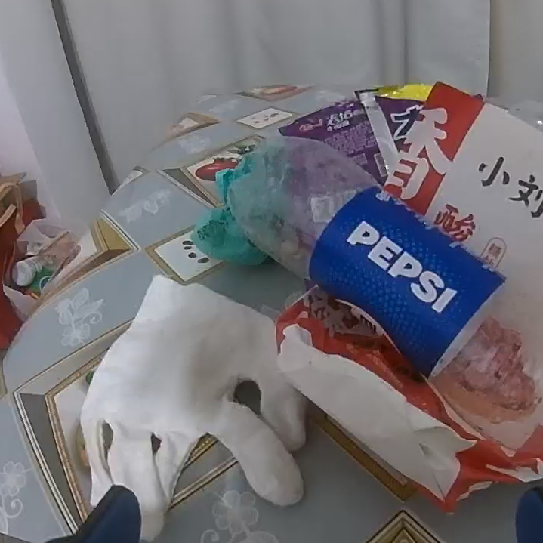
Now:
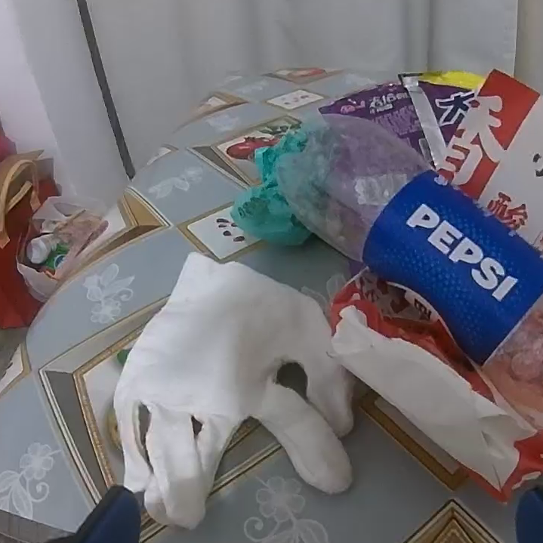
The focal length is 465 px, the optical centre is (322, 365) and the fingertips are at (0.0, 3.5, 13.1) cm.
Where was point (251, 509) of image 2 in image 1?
[207, 522]
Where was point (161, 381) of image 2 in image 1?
[122, 400]
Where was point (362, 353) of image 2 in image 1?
[302, 370]
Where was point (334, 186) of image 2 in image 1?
[286, 207]
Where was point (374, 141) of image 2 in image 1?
[323, 160]
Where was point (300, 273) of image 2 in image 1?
[259, 293]
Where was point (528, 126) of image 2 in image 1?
[473, 136]
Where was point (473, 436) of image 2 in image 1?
[411, 448]
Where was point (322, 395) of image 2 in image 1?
[275, 411]
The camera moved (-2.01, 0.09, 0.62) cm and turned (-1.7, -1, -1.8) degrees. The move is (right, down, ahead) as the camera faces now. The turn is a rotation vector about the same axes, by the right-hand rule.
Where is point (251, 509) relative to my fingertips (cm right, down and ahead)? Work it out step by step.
In image 1: (207, 522)
Lens distortion: too large to triangulate
Depth ≈ 20.4 cm
Right of the camera ≈ -3.3 cm
Down from the camera ≈ 6.6 cm
Offset = (right, down, depth) − fingertips = (-3.3, 6.6, 20.4) − (0.0, 3.5, 13.1) = (-3.3, 3.1, 7.3) cm
Is that point where the fingertips would close? no
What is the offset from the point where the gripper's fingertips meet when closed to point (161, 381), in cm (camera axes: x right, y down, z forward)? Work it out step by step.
In image 1: (122, 400)
Lens distortion: too large to triangulate
Depth ≈ 22.7 cm
Right of the camera ≈ -8.2 cm
Down from the camera ≈ 0.8 cm
Offset = (right, down, depth) − fingertips = (-8.2, 0.8, 22.7) − (0.0, 3.5, 13.1) = (-8.2, -2.7, 9.6) cm
Is that point where the fingertips would close? no
